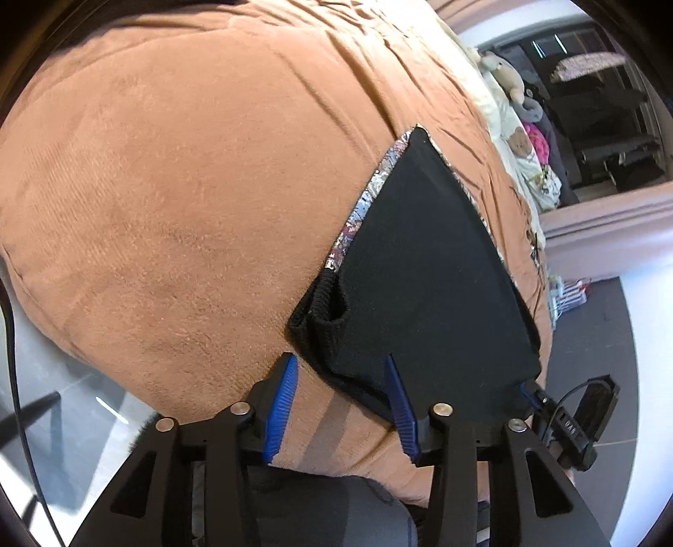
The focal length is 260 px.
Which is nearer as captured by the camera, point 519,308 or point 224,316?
point 224,316

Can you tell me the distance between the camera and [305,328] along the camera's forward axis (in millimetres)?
125

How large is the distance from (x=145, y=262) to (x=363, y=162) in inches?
6.89

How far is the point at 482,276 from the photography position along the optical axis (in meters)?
0.281

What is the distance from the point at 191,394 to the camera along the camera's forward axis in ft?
0.296

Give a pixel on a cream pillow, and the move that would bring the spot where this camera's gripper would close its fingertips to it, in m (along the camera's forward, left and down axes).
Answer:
(488, 99), offset (0.509, -0.559, -0.744)

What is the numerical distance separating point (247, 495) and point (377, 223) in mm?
174

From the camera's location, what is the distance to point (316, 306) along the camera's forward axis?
0.424ft

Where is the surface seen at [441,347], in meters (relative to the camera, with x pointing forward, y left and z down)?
(0.204, -0.088, 0.048)

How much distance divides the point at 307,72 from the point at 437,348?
27.2 centimetres

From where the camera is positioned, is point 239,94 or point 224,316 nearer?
point 224,316

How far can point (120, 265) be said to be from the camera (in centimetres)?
7.7

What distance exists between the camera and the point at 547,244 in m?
1.306

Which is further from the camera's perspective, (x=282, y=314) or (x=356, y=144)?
(x=356, y=144)

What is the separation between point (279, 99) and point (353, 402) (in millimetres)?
211

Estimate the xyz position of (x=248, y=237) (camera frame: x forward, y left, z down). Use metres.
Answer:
(0.121, 0.044, -0.026)

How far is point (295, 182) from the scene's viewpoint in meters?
0.146

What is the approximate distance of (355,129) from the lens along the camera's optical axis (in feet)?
0.649
